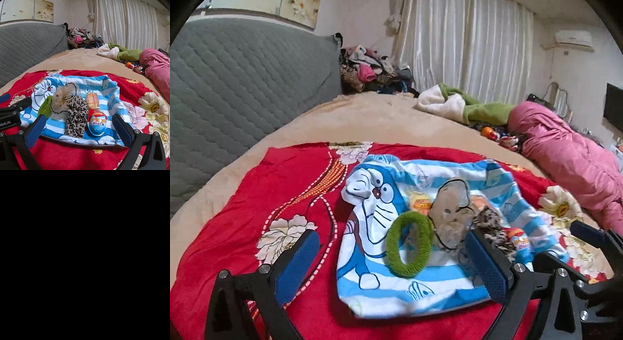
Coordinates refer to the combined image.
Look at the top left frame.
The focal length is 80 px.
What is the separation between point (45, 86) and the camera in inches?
12.11

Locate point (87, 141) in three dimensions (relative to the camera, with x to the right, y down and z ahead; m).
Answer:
(0.006, 0.119, 0.140)

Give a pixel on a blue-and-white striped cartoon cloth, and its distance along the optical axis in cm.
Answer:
[106, 91], 29.5 cm

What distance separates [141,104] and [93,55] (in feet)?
2.646

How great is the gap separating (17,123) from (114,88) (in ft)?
0.932

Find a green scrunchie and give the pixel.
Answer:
(44, 106)

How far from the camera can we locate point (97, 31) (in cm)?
200.1

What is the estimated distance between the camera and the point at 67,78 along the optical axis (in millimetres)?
335

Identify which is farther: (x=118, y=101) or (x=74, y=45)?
(x=74, y=45)

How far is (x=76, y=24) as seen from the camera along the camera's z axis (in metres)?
2.004

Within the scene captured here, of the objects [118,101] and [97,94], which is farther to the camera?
[97,94]

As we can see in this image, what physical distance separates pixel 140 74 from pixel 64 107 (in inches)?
24.44

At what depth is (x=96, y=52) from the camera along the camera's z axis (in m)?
1.169

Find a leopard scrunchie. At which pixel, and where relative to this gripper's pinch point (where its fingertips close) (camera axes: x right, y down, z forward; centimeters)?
(76, 117), offset (-1.3, 3.1, 5.2)

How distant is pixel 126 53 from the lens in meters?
0.683

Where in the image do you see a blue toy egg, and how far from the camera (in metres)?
(97, 124), 0.168 metres

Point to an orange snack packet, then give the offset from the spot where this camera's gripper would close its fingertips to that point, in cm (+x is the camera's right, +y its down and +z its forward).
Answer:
(92, 100), offset (3.0, 0.3, 12.5)

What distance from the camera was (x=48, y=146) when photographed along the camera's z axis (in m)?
0.142

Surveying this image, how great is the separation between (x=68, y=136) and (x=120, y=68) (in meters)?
0.602

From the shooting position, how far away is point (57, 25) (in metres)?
1.238

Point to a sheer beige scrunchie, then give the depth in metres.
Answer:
(60, 99), 0.217 metres

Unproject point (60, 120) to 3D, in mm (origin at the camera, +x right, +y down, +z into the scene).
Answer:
(-74, 106, 219)
